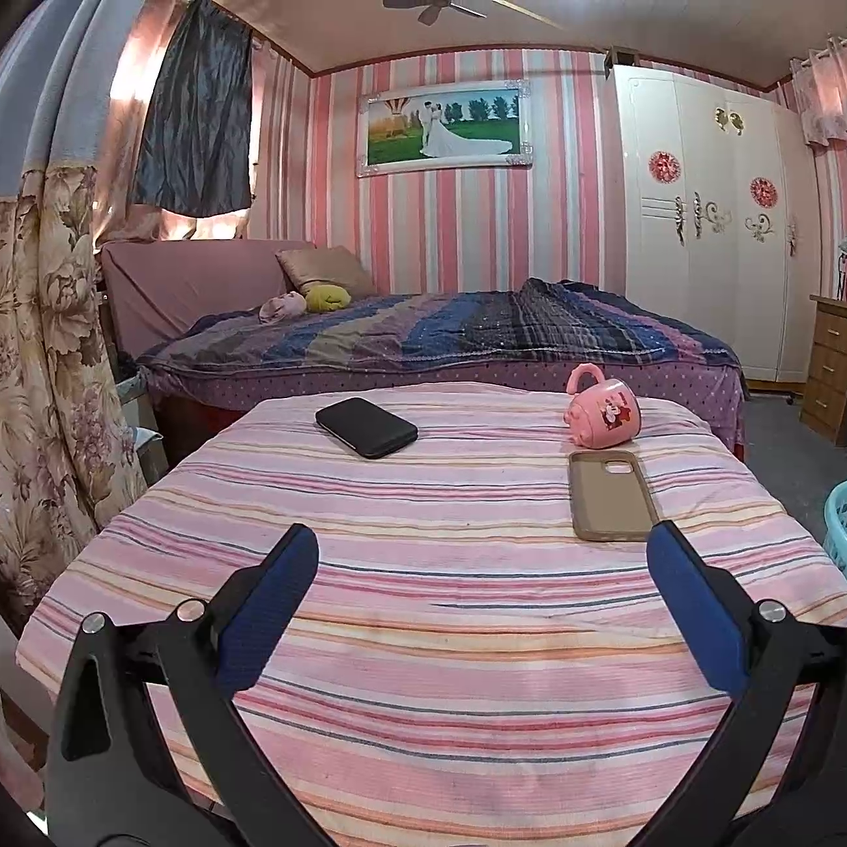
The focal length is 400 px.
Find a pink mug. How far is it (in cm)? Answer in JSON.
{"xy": [601, 416], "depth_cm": 44.2}
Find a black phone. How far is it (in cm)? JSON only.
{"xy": [366, 427], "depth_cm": 50.4}
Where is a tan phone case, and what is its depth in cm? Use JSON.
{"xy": [612, 507], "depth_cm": 34.9}
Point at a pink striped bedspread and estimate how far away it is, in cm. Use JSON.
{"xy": [478, 674], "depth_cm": 19.7}
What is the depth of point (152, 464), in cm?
62.9
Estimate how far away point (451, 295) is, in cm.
238.6
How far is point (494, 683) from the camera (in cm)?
19.1
